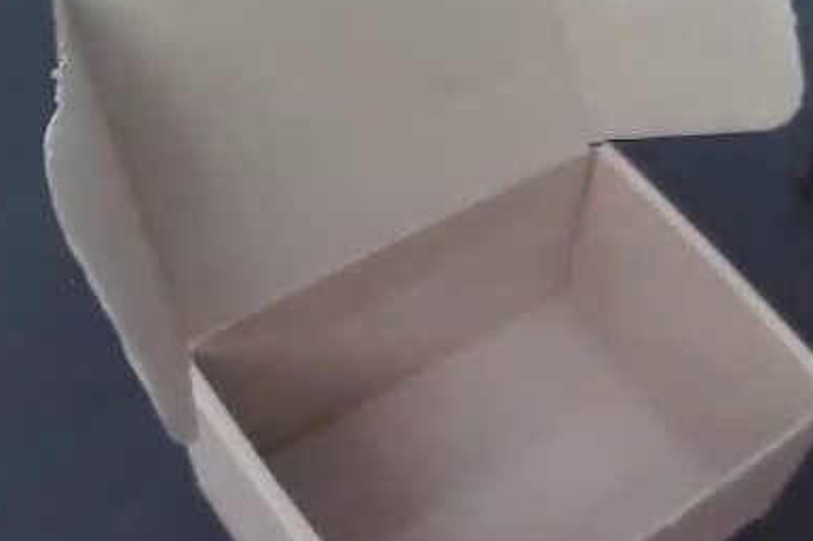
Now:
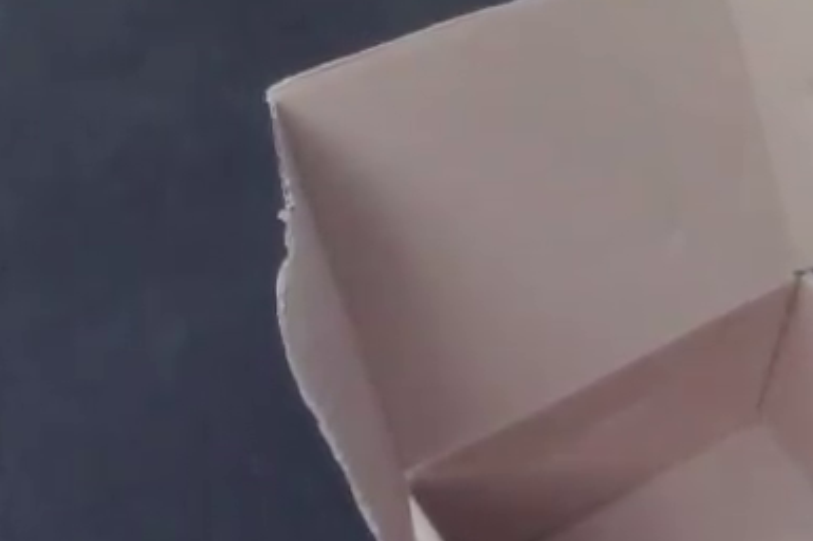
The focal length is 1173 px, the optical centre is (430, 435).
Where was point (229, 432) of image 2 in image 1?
[26, 323]
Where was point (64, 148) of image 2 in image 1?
out of view
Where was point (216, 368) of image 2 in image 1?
[14, 262]
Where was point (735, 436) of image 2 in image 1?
[534, 313]
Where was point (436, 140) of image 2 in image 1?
[221, 11]
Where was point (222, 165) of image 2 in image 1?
[26, 66]
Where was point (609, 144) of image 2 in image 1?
[397, 15]
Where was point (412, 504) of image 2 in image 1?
[193, 369]
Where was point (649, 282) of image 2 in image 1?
[438, 151]
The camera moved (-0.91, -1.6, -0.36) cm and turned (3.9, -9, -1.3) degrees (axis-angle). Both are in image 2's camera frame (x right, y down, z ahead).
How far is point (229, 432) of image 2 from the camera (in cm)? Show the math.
Match in image 1: (26, 323)
Lens distortion: too large to triangulate
Depth ≈ 48.5 cm
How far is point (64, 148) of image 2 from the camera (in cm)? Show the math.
Match in image 1: out of view, so can't triangulate
Depth ≈ 59.4 cm
